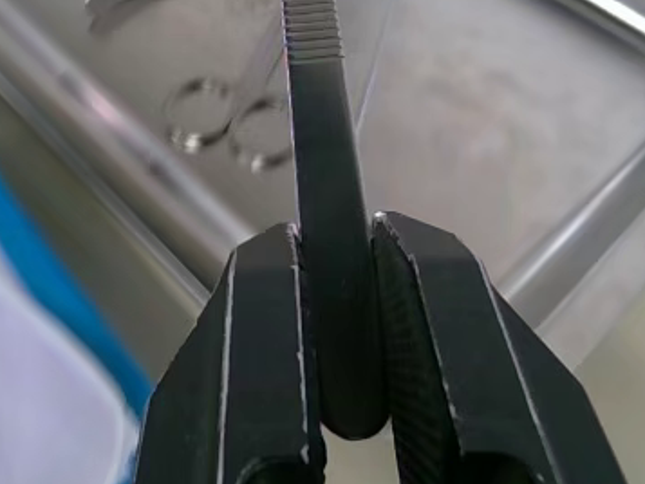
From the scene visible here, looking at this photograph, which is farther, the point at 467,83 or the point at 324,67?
the point at 467,83

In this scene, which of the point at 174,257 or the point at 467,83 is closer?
the point at 174,257

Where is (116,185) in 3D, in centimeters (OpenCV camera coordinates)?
(-6.0, -1.7, 20.2)

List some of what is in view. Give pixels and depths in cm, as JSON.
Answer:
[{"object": "slim dark handled instrument", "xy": [311, 78], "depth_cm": 11.1}]

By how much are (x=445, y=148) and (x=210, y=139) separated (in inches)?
2.93

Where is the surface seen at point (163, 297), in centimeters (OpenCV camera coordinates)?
(-4.3, 1.5, 18.9)

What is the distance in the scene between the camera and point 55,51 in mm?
228

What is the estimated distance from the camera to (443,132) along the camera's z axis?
0.761ft

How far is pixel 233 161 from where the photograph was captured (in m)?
0.21

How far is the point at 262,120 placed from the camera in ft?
0.74

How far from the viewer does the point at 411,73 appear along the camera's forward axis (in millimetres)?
245

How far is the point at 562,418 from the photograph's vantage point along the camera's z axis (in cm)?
6.4

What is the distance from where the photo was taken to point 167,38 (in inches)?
9.49

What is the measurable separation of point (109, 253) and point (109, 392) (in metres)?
0.06

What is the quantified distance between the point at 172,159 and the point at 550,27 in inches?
5.93

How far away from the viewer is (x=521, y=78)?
25.0 centimetres

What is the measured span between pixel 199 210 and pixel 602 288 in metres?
0.11
